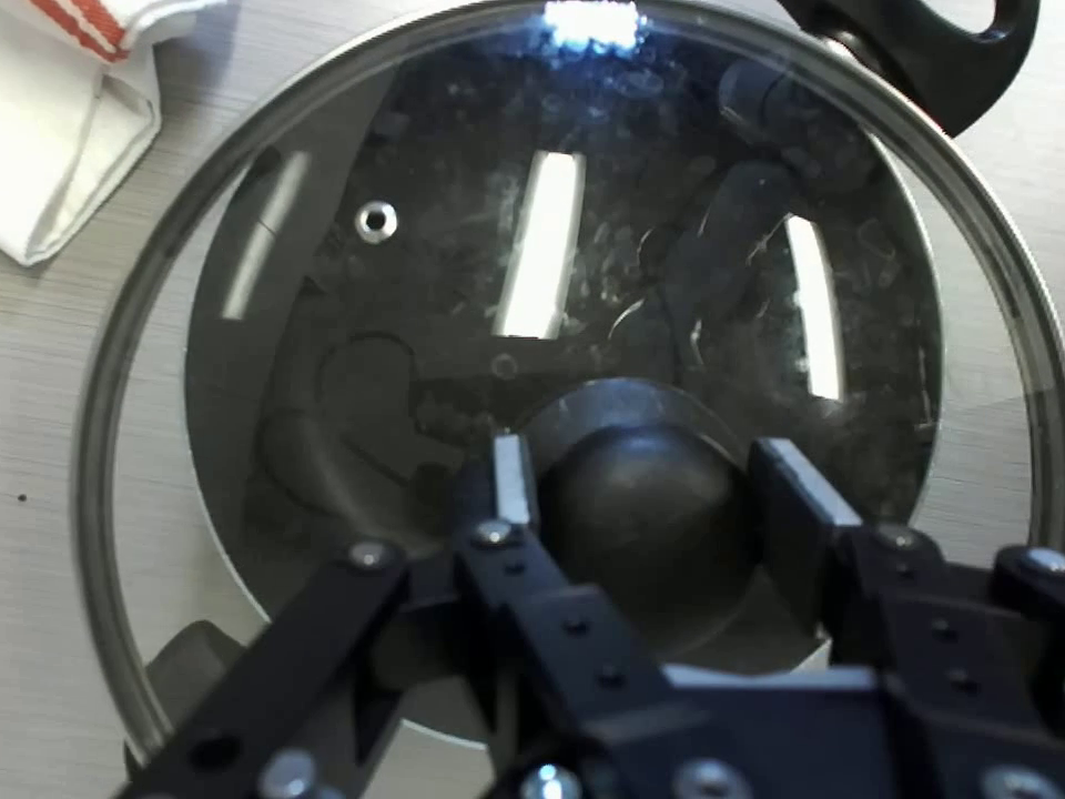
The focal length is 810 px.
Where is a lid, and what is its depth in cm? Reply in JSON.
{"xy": [564, 195], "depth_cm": 20.0}
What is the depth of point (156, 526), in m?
0.355
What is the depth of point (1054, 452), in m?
0.211
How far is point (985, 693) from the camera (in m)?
0.086
